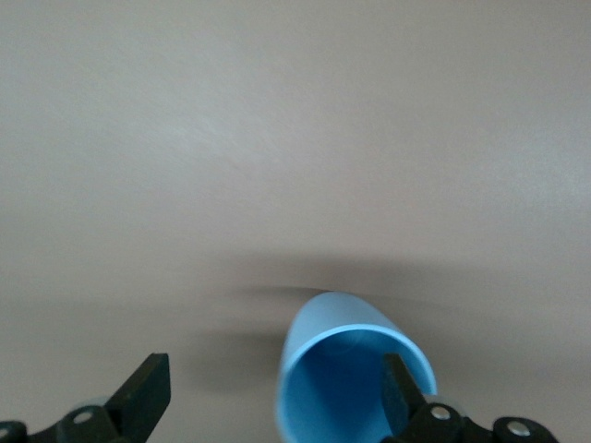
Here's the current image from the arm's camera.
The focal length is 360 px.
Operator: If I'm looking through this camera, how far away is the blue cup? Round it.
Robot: 26 cm
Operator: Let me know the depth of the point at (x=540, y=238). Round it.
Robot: 28 cm
